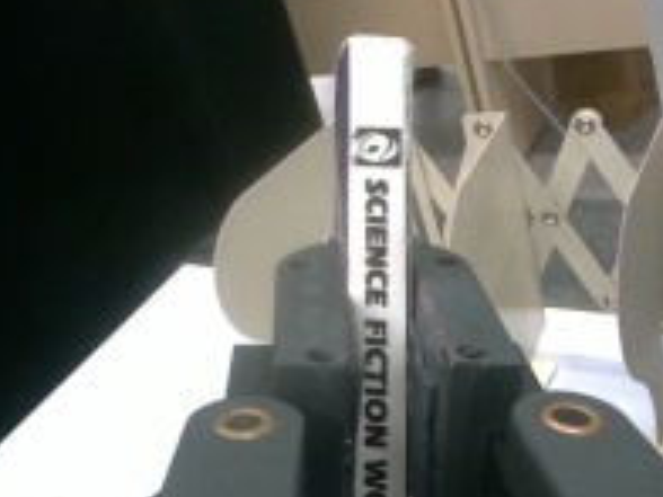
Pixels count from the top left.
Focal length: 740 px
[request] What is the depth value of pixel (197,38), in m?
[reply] That's 1.514 meters.
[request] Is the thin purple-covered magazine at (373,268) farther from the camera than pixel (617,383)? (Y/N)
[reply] N
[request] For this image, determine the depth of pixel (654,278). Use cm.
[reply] It's about 33.3 centimeters away.
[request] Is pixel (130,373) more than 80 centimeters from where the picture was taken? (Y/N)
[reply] N
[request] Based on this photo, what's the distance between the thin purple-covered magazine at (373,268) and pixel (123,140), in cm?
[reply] Roughly 153.7 centimeters.
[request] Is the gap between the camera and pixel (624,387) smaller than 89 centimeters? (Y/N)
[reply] Y
